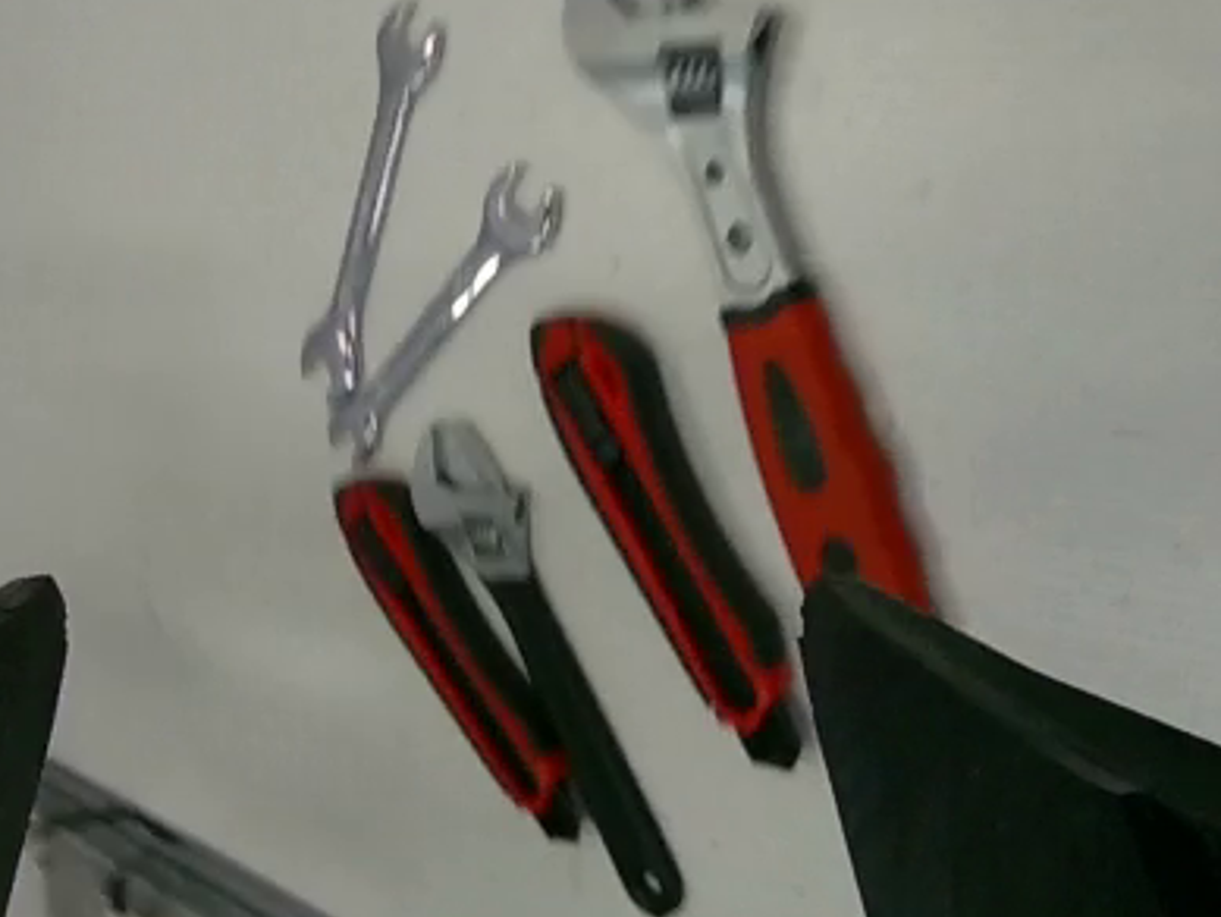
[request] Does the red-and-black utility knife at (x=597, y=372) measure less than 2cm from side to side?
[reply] no
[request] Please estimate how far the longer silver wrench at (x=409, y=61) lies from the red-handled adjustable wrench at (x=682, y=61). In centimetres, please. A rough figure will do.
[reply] 12
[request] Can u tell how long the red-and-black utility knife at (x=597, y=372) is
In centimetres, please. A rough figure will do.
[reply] 16
